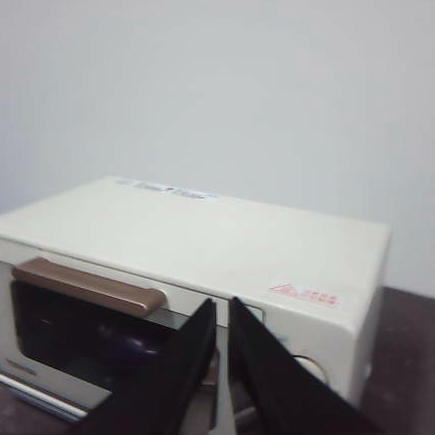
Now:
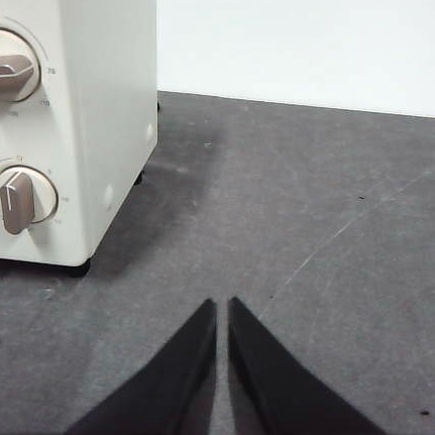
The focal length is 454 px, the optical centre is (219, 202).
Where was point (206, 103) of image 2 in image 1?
[401, 302]
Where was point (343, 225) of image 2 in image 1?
out of view
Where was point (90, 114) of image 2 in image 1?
hidden
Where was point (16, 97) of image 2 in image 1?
hidden
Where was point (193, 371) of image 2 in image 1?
on the gripper
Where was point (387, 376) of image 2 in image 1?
out of view
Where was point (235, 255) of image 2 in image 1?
out of view
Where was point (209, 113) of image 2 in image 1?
[406, 317]
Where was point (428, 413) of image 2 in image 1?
out of view
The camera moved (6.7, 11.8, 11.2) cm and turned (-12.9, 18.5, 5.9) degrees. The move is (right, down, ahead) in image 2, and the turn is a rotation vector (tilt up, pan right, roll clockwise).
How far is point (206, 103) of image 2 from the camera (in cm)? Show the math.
Same point in image 1: (401, 302)
Lens distortion: small
Corrected for the turn = (401, 302) rotated by (12.9, -18.5, -5.9) degrees = (247, 184)
Disparity in y = 184 - 103 = 81 px
Pixels from centre = 184 - 202 = -18 px
Depth = (focal length · move down - pixels from centre · move ahead) / disparity = (454 · 11.8 - (-18) · 11.2) / 81 = (5357.2 - (-201.6)) / 81 = 5558.8 / 81 = 68.6 cm
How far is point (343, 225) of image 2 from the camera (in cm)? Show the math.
Same point in image 1: out of view, so can't triangulate
Depth by eye ≈ 41.5 cm
